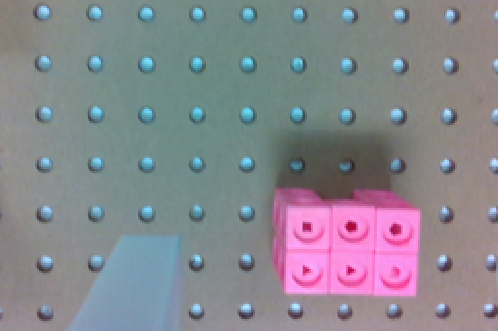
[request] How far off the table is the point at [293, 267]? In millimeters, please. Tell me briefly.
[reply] Relative to the table, the height of the point at [293, 267] is 39 millimetres.
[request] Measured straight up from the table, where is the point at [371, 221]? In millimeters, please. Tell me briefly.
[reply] Relative to the table, the height of the point at [371, 221] is 39 millimetres.
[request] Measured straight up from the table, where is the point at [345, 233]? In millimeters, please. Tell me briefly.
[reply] The point at [345, 233] is 39 millimetres above the table.
